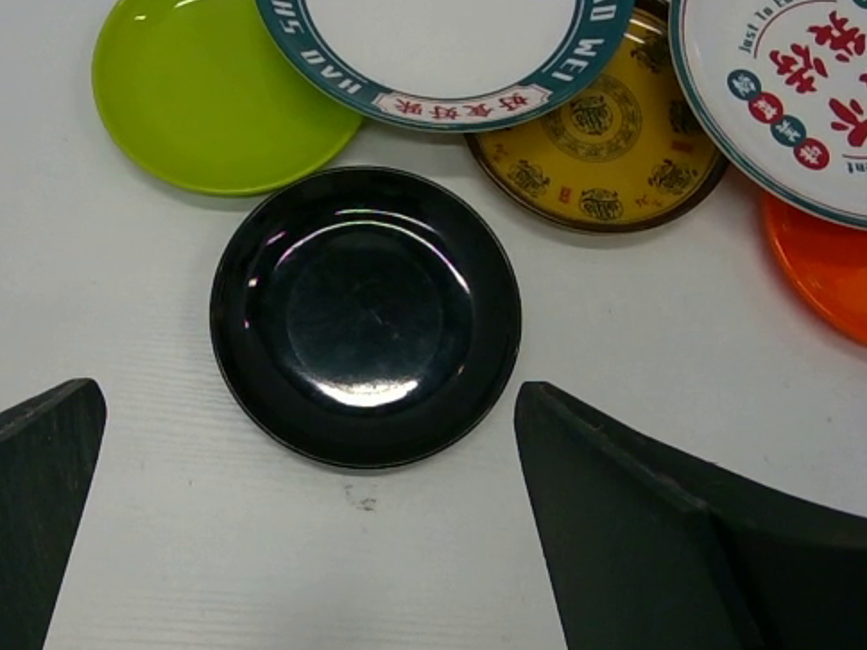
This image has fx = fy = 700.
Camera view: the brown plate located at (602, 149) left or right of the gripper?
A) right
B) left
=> A
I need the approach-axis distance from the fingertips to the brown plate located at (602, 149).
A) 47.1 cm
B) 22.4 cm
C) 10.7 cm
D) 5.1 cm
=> B
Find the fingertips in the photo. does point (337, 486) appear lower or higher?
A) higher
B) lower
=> B
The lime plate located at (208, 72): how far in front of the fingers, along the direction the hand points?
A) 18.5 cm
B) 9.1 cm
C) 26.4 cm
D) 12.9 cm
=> C
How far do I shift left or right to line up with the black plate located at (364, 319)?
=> Right by 1.9 cm.
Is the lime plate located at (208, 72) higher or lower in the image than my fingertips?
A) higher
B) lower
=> A
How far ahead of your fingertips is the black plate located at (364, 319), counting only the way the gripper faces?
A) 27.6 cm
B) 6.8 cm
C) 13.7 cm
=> C
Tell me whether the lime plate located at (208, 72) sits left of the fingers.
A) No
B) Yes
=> B
